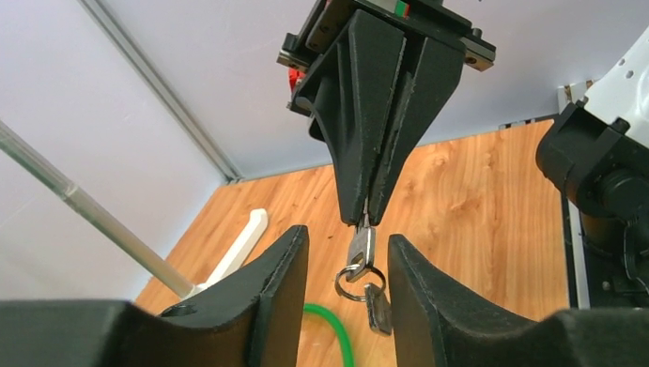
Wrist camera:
- Could you estimate how far point (439, 180) is from the camera?
Options: 58.9 cm | 29.0 cm
- 58.9 cm
- ok so point (30, 106) and point (459, 46), which one is further away from the camera in this shot
Options: point (30, 106) | point (459, 46)
- point (30, 106)
- Give me the depth of point (69, 143).
Options: 73.5 cm | 105.4 cm | 151.1 cm | 51.2 cm
- 73.5 cm
- How far do you reckon point (69, 143) is from point (160, 290)?
Options: 55.1 cm | 100.0 cm | 16.8 cm | 30.4 cm
- 30.4 cm
- how far away is point (123, 246) from point (62, 45)
Options: 82.7 cm | 44.4 cm | 154.2 cm | 23.8 cm
- 44.4 cm
- Work out how far point (160, 290) is from the camera's viewpoint.
Options: 126.1 cm | 43.7 cm | 214.2 cm | 74.2 cm
- 74.2 cm
- what is distance between point (30, 106) and point (459, 46)
Options: 47.5 cm | 75.8 cm
- 75.8 cm
- What's the camera depth reading for point (62, 45)?
Options: 75.2 cm | 36.4 cm
- 75.2 cm
